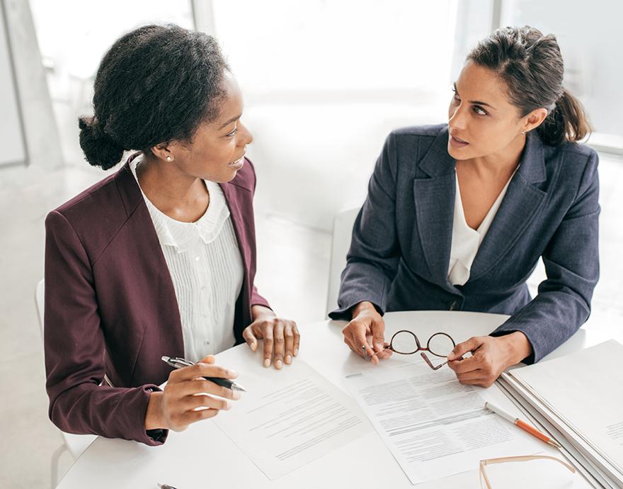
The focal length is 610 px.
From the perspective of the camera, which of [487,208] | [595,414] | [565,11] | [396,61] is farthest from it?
[396,61]

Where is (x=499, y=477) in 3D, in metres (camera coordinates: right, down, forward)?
(0.29, 0.36, 0.95)

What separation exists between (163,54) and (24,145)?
154 inches

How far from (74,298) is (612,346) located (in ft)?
3.46

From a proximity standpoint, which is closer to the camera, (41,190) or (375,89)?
(375,89)

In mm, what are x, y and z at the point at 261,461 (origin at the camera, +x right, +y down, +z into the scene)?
(-80, 345, 977)

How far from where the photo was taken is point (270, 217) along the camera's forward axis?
156 inches

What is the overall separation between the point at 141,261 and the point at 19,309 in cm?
209

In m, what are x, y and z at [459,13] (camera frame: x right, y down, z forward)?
(0.72, -1.12, 2.97)

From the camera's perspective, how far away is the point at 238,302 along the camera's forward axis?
149cm

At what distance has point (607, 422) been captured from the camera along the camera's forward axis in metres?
1.04

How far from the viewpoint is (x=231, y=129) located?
123 centimetres

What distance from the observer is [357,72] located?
11.4ft

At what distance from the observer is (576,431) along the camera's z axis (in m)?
1.02

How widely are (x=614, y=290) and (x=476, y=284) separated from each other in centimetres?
154

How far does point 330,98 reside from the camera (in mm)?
3676

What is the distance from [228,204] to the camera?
4.64 feet

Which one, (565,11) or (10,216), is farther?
(10,216)

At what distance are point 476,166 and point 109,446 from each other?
42.7 inches

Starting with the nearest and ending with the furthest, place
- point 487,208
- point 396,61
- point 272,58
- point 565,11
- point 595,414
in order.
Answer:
point 595,414 → point 487,208 → point 565,11 → point 396,61 → point 272,58

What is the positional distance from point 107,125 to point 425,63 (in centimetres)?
234

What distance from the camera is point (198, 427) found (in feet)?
3.44

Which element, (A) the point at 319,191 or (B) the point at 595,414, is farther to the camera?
(A) the point at 319,191
